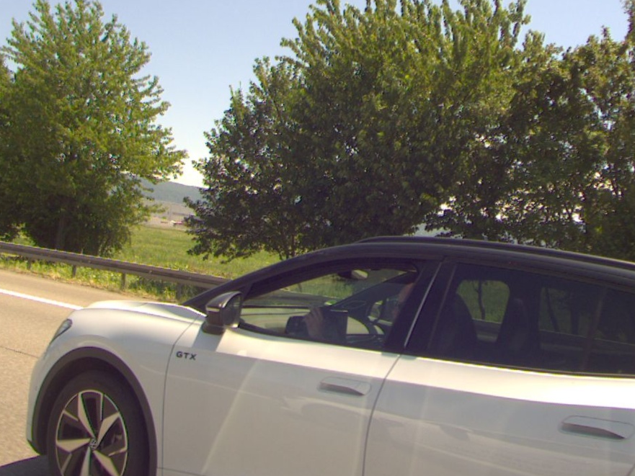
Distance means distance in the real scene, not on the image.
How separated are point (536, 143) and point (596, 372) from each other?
15591 mm

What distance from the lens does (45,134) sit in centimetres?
2764

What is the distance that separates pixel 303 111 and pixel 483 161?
17.9 ft

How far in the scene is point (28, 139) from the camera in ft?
93.6

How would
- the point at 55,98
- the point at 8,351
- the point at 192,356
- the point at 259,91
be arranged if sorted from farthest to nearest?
the point at 55,98, the point at 259,91, the point at 8,351, the point at 192,356

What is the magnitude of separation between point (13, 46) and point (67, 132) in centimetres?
346

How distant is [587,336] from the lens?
2.54 meters

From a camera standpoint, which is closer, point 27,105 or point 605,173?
point 605,173

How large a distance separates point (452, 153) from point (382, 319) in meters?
15.6

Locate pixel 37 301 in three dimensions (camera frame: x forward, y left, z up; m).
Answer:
(13.46, 5.22, -1.15)

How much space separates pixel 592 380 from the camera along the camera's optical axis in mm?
2521

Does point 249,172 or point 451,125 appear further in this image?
point 249,172

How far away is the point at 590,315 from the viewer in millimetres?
2783

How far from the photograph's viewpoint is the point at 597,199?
52.7 ft

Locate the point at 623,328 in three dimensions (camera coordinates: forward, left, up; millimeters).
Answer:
(2511, -1098, -312)

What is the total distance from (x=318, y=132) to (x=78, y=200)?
43.4 ft

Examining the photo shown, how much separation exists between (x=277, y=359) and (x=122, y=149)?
82.0 ft

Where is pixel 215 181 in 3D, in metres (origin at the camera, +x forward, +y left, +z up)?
(23.39, 3.31, 1.75)

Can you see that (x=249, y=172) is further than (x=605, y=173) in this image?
Yes

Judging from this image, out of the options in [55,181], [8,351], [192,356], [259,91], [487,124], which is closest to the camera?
[192,356]

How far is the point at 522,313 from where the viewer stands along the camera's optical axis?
12.9 ft

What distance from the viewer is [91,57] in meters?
28.7

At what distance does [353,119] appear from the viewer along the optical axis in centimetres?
1882
